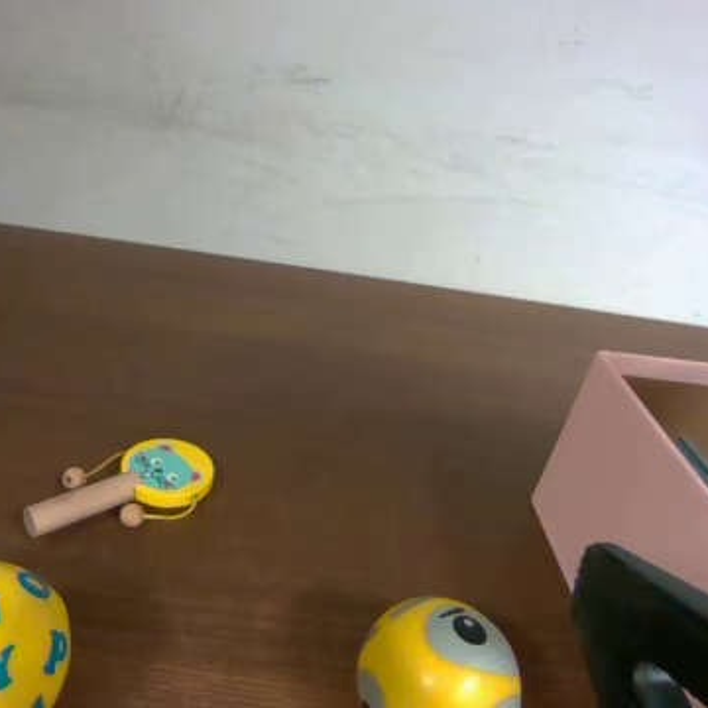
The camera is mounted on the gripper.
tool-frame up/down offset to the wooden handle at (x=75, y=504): Down by 12.9 centimeters
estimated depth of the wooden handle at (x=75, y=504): 30.9 centimeters
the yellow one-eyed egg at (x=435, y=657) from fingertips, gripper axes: Right by 5.4 centimeters, down by 11.5 centimeters, forward by 7.8 centimeters
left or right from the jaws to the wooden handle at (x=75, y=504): Left
